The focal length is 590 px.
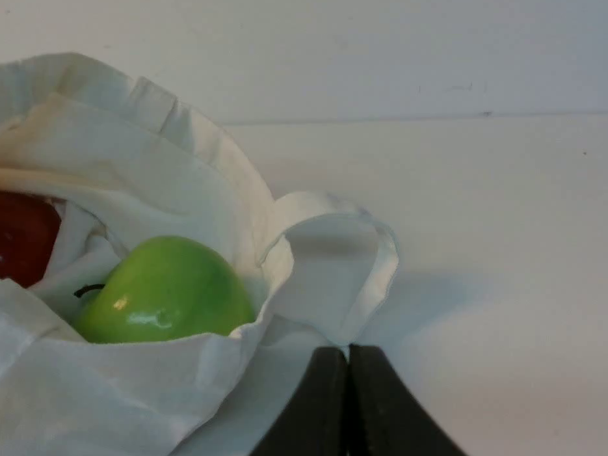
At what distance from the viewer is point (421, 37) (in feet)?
1.71

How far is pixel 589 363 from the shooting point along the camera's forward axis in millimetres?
314

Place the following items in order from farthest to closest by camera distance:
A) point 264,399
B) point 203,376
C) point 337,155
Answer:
point 337,155 > point 264,399 > point 203,376

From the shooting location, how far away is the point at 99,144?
1.076 feet

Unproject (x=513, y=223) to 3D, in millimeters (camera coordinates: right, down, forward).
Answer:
(152, -3, 425)

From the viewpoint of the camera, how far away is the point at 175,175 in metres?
0.34

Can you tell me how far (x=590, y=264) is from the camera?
38.8 centimetres

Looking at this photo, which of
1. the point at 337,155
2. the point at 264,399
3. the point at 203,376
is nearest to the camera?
the point at 203,376

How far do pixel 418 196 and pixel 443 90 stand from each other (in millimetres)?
155

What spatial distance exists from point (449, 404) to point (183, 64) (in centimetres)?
37.6

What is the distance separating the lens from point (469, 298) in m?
0.36

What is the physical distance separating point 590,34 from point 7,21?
50.4cm

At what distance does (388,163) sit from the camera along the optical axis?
1.627ft

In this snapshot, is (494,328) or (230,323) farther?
(494,328)

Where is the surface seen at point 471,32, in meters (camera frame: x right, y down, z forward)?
(0.148, -0.172, 0.520)

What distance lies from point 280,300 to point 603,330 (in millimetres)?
188

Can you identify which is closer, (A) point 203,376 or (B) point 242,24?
(A) point 203,376

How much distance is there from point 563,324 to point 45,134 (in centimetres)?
30.8

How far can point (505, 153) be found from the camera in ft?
1.68

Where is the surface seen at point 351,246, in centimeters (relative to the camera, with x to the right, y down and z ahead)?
(3.2, 1.2, 39.9)

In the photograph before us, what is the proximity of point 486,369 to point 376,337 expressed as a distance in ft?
0.20

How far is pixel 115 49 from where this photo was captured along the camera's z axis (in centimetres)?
51.6

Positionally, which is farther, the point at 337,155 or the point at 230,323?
the point at 337,155
